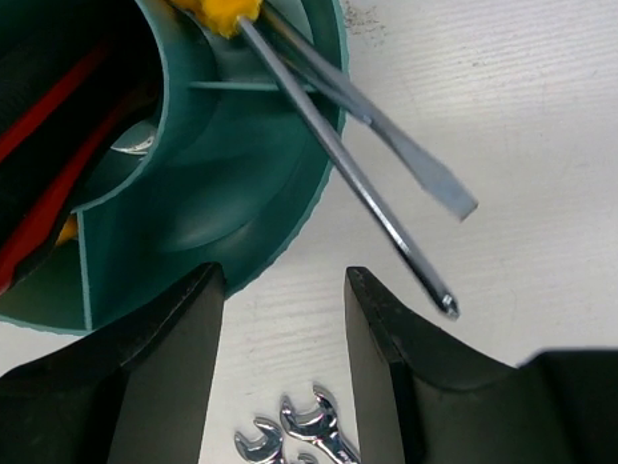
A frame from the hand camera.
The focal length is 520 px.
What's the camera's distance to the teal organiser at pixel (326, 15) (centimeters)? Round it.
15
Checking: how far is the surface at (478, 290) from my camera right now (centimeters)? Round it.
26
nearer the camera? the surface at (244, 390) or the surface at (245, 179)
surface at (245, 179)
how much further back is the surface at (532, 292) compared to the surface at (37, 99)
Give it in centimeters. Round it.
15
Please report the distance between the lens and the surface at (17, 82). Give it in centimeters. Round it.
11
